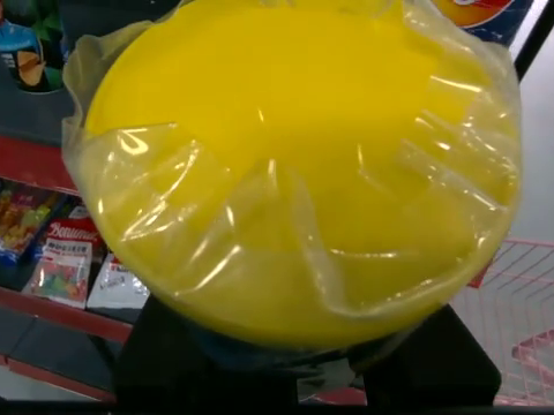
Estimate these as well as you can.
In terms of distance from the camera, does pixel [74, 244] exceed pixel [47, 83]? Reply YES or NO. YES
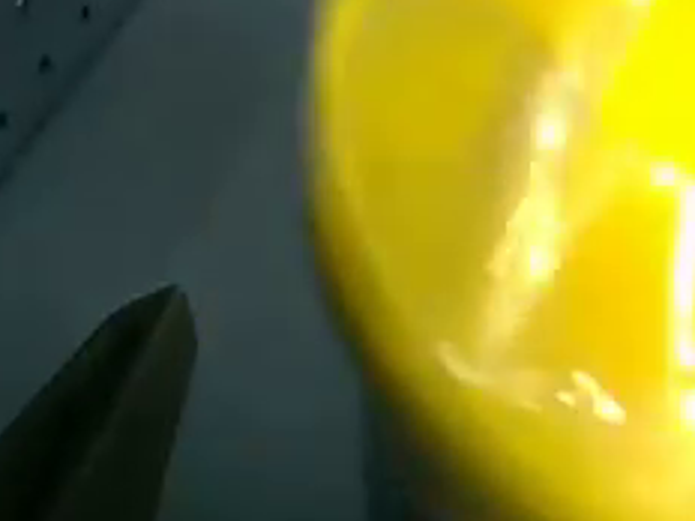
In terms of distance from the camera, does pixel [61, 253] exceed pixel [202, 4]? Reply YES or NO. NO
